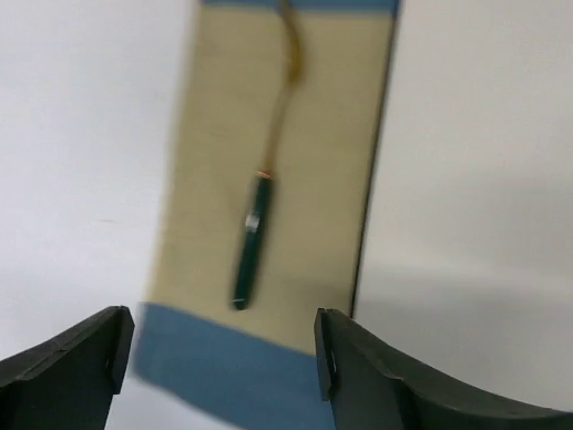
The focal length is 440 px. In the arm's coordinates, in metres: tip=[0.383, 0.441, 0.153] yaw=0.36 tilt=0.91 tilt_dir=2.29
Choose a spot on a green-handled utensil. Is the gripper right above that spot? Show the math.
Green-handled utensil: pixel (256, 221)
Spot straight below the gripper: (310, 288)
Offset right in the picture ≈ -0.032 m
Offset up in the picture ≈ 0.039 m
Picture right, in the arm's axes = (cos(yaw), sin(yaw)) = (cos(0.36), sin(0.36)) = (0.936, 0.352)
Picture up, in the arm's axes = (-sin(yaw), cos(yaw)) = (-0.352, 0.936)
Move = offset right · picture right + offset up · picture up = -0.032 · (0.936, 0.352) + 0.039 · (-0.352, 0.936) = (-0.044, 0.025) m
New position = tip + move = (0.383, 0.441) + (-0.044, 0.025) = (0.339, 0.466) m
Distance to move = √((-0.044)² + 0.025²) = 0.051 m
Lined up (within 0.02 m)? 0.051 ≥ 0.02, so no
